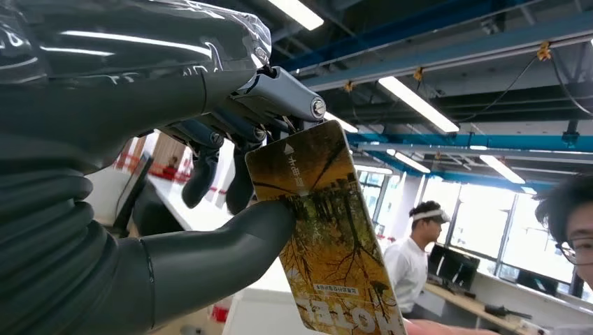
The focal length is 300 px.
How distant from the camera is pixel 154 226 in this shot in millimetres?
913
